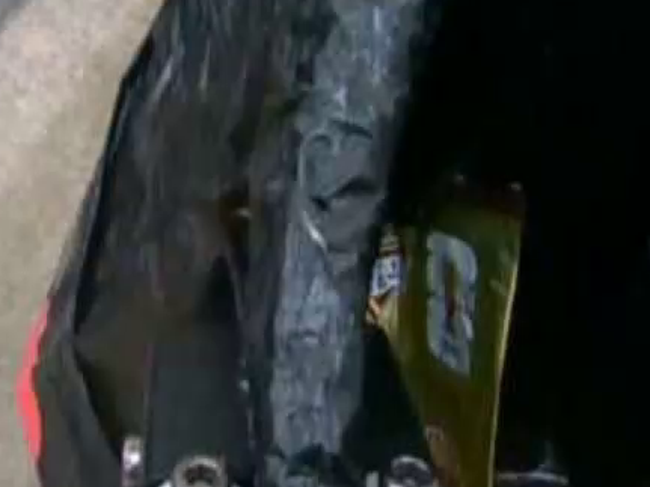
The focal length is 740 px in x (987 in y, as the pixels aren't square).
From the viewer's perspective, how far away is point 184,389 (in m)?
0.106

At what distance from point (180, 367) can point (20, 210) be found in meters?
0.445

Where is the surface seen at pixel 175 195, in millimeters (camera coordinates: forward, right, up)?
(120, -25, 6)

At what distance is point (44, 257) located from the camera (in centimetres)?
49.4

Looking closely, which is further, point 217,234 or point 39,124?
point 39,124

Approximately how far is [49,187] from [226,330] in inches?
17.81

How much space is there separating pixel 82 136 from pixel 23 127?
0.148 feet

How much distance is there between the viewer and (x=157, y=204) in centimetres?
12.4

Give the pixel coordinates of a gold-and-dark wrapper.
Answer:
(448, 339)

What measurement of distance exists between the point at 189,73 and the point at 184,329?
32 millimetres

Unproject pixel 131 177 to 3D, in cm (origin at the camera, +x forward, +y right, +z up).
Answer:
(13.1, -3.5, 0.9)

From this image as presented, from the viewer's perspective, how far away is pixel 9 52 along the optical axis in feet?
1.877

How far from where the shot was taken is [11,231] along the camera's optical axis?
0.495 m

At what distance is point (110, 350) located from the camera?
134 mm

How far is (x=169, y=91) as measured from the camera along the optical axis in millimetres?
125

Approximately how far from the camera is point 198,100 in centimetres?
11.9
